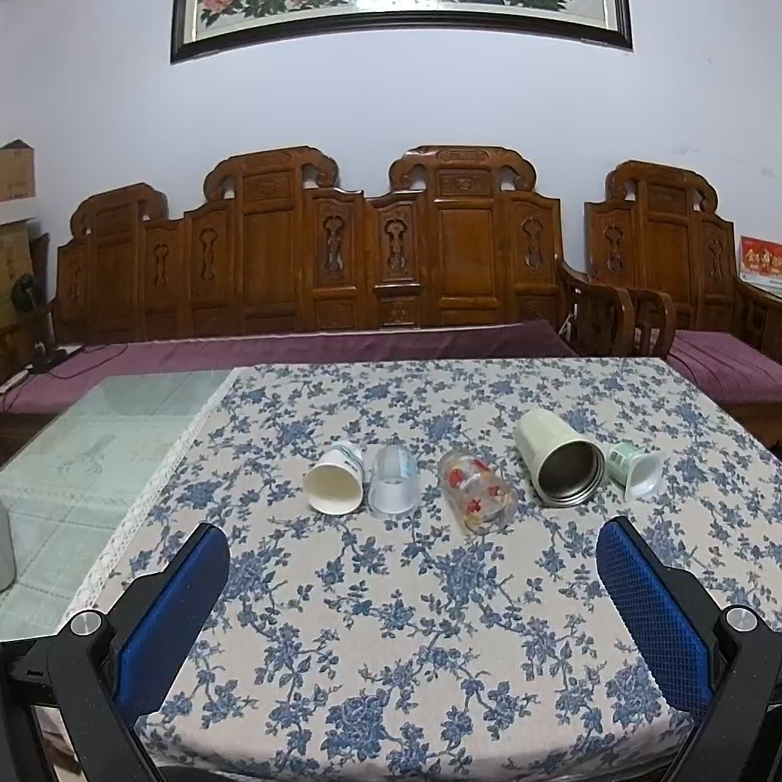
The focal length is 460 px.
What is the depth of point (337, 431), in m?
0.717
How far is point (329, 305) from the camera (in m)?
1.579
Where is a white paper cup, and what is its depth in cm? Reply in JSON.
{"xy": [333, 486], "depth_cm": 52.4}
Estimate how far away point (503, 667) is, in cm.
33.8
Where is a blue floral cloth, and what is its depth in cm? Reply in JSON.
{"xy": [371, 657], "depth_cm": 35.2}
